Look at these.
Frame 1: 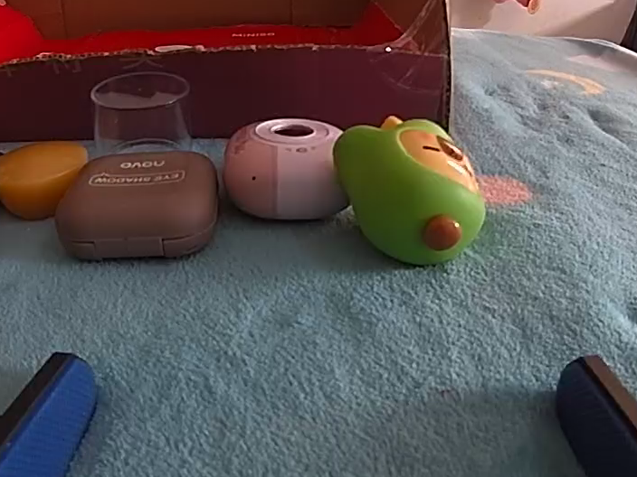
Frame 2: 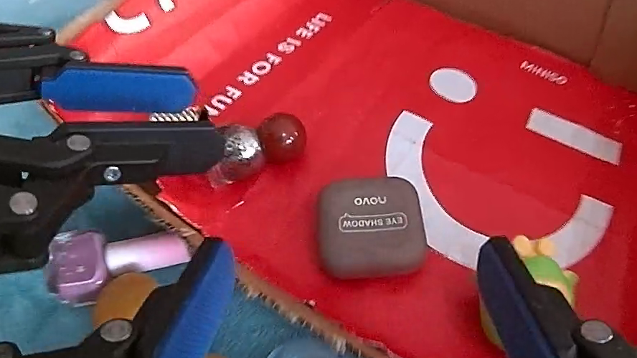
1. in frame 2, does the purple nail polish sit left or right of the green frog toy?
left
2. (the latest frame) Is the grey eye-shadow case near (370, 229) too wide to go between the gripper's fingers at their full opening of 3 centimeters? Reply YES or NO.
YES
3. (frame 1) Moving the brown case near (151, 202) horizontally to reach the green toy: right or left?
right
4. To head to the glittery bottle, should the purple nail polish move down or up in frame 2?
up
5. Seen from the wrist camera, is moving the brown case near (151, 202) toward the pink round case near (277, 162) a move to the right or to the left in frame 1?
right
